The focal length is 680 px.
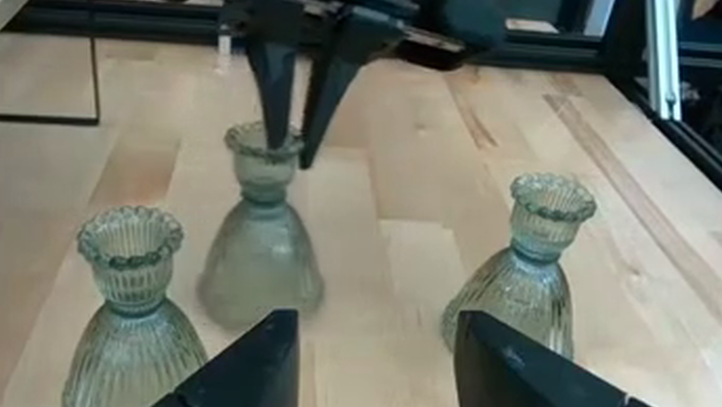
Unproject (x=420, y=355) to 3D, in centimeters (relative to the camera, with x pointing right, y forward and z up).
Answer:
(3.0, 35.3, -7.9)

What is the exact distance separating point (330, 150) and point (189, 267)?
0.179 meters

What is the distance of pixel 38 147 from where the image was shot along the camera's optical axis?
1.571ft

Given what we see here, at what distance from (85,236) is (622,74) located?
25.29 inches

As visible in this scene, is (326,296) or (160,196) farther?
(160,196)

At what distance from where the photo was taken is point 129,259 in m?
0.248

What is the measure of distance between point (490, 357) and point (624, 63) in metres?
0.721

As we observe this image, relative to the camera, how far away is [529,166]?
552 millimetres

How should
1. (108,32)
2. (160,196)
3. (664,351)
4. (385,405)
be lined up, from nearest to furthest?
(385,405) → (664,351) → (160,196) → (108,32)

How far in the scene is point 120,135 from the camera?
0.510m

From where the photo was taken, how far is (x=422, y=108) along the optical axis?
624mm

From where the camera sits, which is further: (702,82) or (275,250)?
(702,82)

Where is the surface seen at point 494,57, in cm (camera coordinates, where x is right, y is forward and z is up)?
(13.9, 73.4, 15.4)

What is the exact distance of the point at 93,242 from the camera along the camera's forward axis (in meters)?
0.250

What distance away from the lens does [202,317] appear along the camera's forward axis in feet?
1.161

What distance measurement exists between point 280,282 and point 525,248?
0.124 metres

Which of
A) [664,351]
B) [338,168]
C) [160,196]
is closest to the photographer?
[664,351]

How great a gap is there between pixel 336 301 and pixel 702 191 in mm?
334

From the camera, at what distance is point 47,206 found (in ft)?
1.376

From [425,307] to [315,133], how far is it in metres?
0.120

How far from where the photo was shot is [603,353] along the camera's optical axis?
374mm

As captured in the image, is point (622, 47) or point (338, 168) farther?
point (622, 47)

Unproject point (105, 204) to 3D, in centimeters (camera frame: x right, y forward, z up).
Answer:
(-16.6, 43.1, -0.1)
